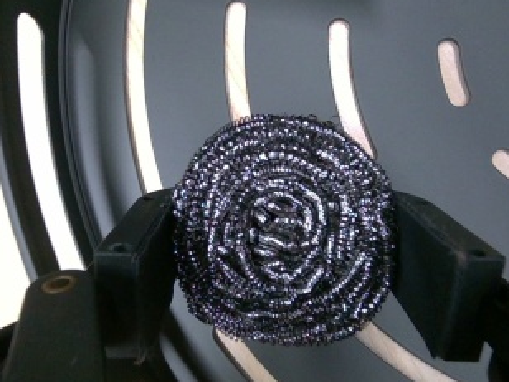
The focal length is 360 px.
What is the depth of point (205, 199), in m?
0.08
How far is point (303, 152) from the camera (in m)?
0.07
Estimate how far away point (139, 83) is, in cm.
14.4
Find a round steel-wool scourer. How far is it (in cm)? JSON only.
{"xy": [285, 240], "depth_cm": 7.0}
